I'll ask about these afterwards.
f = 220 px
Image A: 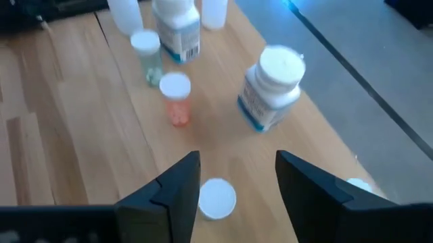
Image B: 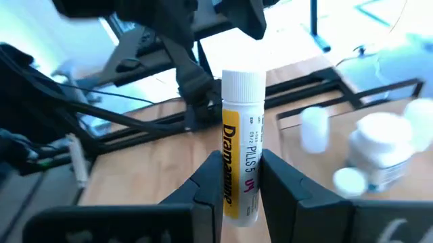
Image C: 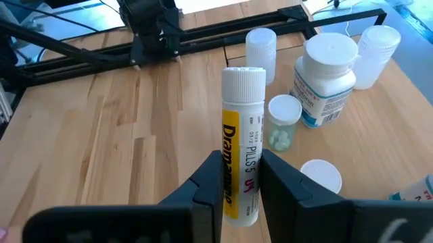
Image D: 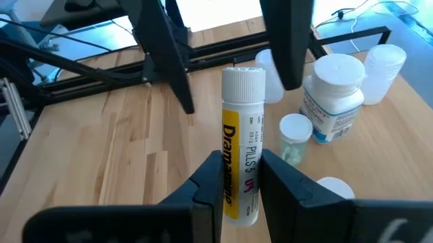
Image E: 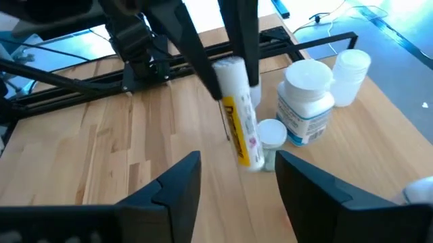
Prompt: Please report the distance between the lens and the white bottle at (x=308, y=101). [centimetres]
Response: 19.2 cm

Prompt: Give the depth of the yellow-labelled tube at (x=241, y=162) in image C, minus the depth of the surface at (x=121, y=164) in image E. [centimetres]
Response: -34.5 cm

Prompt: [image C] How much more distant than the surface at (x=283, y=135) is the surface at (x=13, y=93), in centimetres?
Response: 34.9 cm

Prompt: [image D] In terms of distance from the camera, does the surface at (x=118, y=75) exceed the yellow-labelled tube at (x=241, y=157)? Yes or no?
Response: Yes

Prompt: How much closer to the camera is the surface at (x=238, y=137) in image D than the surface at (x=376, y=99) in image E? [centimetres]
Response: 17.2 cm

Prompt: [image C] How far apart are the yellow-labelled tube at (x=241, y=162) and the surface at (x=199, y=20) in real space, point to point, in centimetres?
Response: 61.1 cm

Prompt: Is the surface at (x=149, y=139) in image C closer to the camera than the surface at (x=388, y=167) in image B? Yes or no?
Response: No

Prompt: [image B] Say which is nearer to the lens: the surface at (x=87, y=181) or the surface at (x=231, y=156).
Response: The surface at (x=231, y=156)

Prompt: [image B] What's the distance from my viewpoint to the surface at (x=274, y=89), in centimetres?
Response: 63.8 cm

